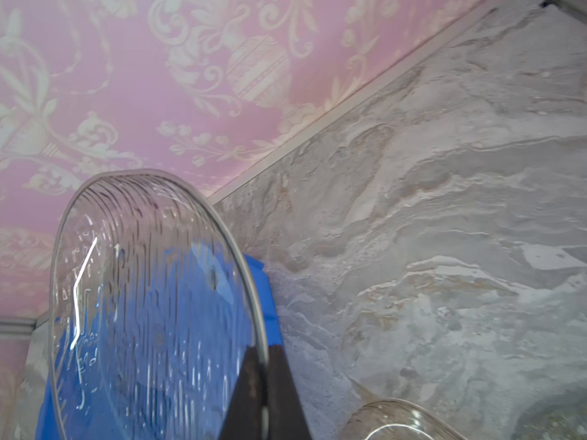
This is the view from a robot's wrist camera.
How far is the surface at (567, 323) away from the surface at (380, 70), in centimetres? 33.1 centimetres
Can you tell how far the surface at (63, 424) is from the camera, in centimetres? 15.7 centimetres
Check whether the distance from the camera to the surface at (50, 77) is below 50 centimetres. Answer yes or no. yes
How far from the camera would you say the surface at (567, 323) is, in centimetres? 24.4 centimetres
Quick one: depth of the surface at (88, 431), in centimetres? 15.0 centimetres
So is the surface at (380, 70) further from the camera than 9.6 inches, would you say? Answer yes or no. yes
